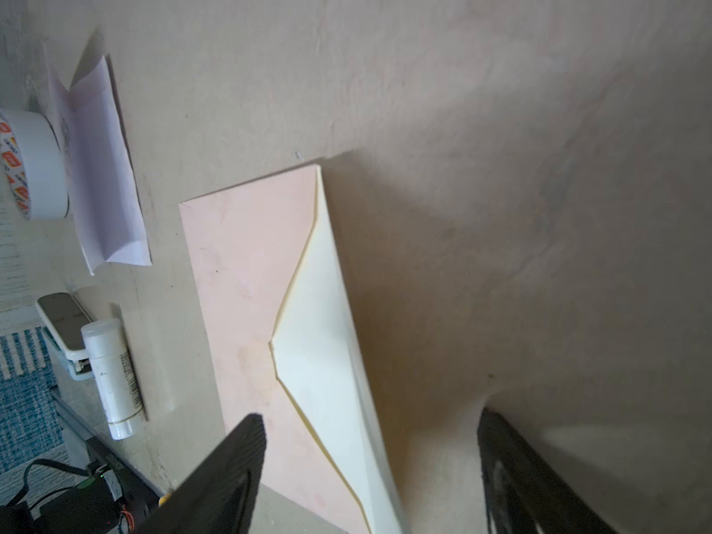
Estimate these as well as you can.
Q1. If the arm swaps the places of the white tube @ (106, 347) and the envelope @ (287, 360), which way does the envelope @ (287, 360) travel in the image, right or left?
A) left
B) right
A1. A

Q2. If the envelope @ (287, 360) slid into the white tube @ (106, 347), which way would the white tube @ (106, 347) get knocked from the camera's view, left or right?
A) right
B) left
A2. B

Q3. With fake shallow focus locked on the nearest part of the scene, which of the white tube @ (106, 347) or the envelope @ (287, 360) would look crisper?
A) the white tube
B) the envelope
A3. B

